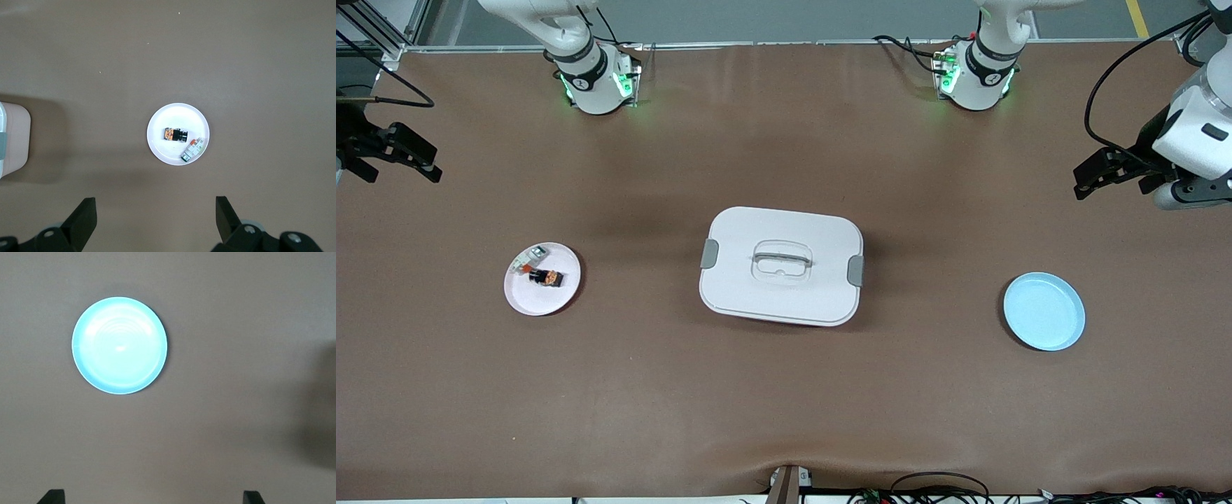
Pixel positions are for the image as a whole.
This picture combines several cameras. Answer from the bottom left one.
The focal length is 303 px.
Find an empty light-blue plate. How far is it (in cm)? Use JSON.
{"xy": [120, 346], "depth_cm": 58.8}
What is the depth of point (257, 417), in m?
0.60
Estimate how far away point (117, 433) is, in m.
0.62
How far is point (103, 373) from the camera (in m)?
0.60
